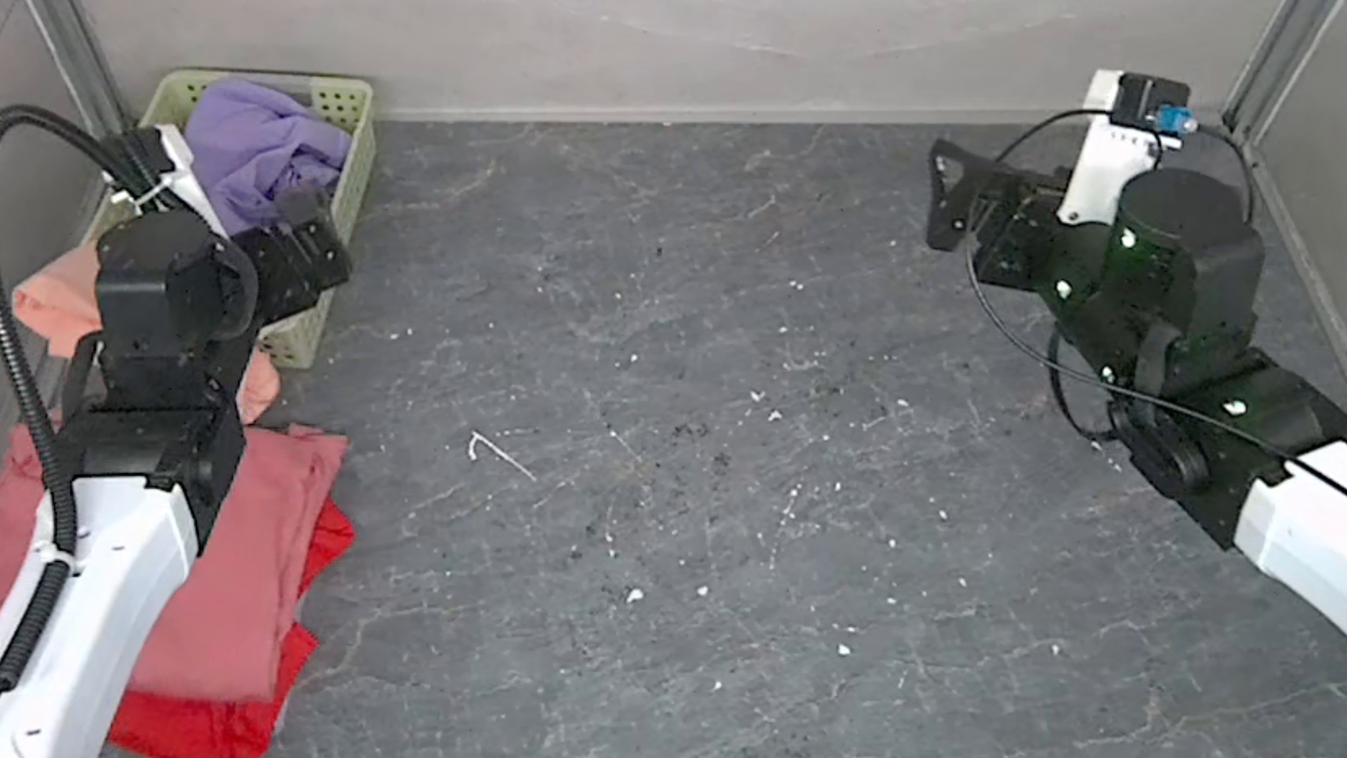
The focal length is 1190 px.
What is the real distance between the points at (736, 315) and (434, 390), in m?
0.278
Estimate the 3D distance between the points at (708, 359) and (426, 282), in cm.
27.0
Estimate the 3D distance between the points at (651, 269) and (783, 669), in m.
0.382
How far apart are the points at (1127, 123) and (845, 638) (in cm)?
45.1
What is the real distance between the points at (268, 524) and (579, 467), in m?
0.249
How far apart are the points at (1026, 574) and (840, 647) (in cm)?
16.2
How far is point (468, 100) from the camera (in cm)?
125.1
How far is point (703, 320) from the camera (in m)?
1.074
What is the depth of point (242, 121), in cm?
111.9
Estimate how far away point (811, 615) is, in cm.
90.3
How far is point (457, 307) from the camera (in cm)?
108.2
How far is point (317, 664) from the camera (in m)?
0.881
